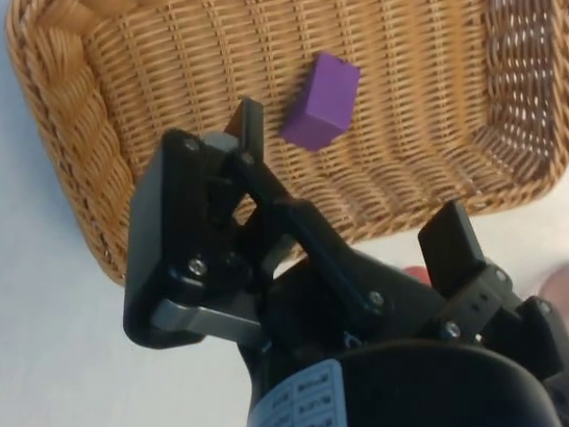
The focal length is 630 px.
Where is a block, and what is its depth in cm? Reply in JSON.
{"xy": [322, 100], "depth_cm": 39.1}
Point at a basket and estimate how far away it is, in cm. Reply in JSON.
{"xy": [65, 94], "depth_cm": 35.5}
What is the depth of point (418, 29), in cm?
39.9
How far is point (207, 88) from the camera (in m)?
0.400
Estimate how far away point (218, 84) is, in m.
0.399
